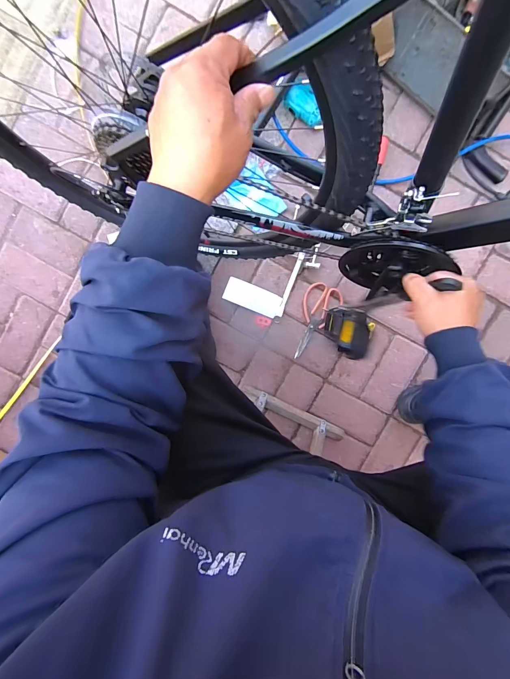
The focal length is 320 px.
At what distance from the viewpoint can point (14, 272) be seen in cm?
83.1

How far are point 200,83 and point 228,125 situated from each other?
0.032 m

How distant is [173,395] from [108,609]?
16.0 centimetres

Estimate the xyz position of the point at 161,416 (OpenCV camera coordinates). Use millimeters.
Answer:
(-88, 73, 306)

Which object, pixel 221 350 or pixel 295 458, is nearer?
pixel 295 458

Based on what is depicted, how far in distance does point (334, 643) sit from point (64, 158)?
0.980 metres

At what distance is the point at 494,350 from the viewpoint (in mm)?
856

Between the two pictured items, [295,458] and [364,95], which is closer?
[364,95]

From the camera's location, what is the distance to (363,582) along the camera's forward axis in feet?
0.774

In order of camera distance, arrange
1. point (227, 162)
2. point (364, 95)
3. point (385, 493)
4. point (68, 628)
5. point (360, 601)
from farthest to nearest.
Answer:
point (385, 493) > point (364, 95) > point (227, 162) > point (360, 601) > point (68, 628)

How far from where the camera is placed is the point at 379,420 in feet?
2.845

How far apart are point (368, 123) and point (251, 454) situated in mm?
438

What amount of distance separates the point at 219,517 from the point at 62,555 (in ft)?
0.328

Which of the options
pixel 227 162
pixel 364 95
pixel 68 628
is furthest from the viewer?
pixel 364 95

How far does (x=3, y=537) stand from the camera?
208 millimetres

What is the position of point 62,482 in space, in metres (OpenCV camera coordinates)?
(-0.141, 0.105, 0.237)

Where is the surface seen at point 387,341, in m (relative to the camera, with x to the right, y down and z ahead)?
(0.350, 0.005, 0.856)

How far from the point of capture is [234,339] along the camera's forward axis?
86.5 cm

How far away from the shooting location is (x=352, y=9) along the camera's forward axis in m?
0.235

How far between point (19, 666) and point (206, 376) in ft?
1.014

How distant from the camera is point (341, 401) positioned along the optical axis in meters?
0.870

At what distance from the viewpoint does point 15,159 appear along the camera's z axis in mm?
599

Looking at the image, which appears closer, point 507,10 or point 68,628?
point 68,628
